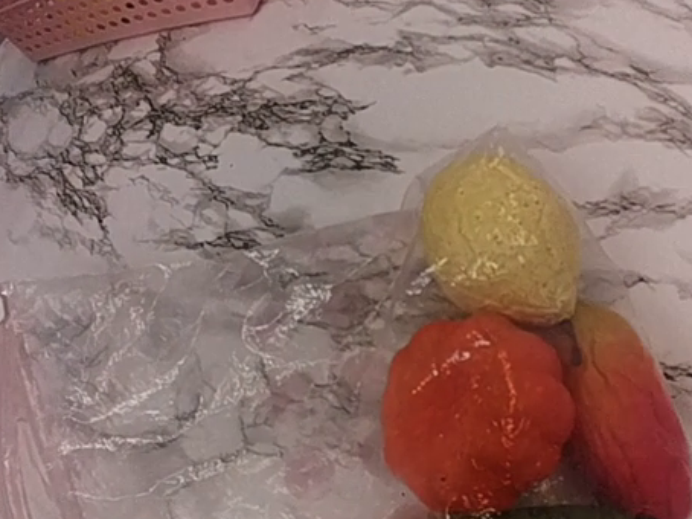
### If I flick the orange-red fruit seen at (628, 444) sideways toward whichever left-or-right border of the image is farthest, does it go left or right?
A. left B. right
A

### If I crop a thin strip at a time from the left side, which of the cream-yellow fruit seen at (499, 232) or the orange-red fruit seen at (628, 444) stays in the picture longer?
A. the cream-yellow fruit B. the orange-red fruit
B

